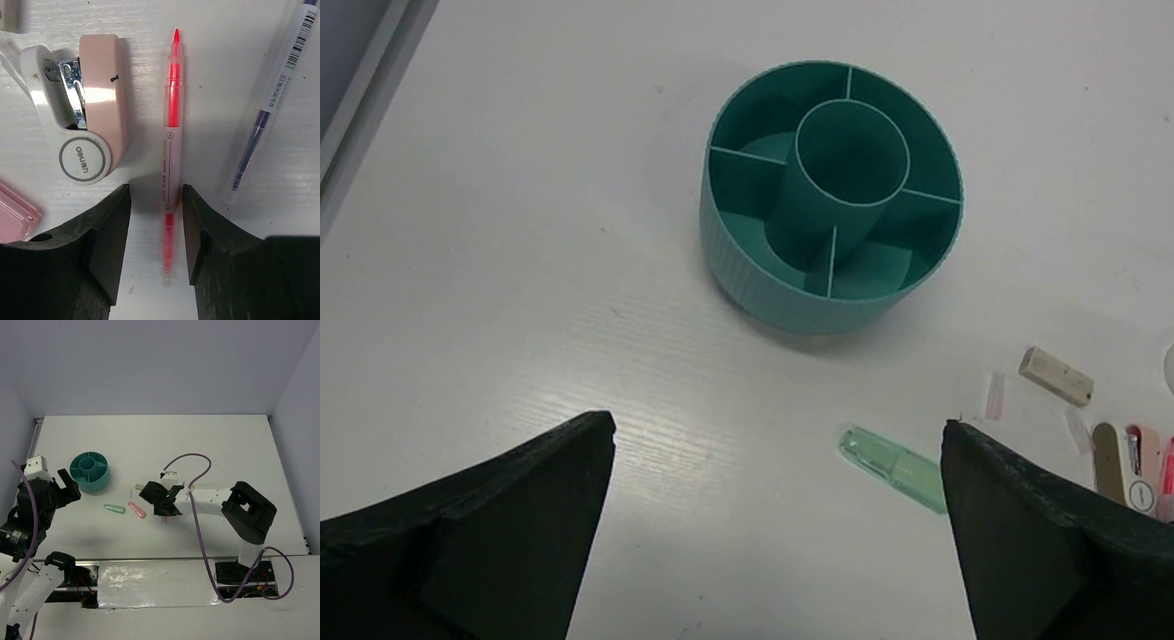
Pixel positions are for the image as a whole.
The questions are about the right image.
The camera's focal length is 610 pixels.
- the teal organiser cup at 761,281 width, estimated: 15.1cm.
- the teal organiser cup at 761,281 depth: 32.3cm.
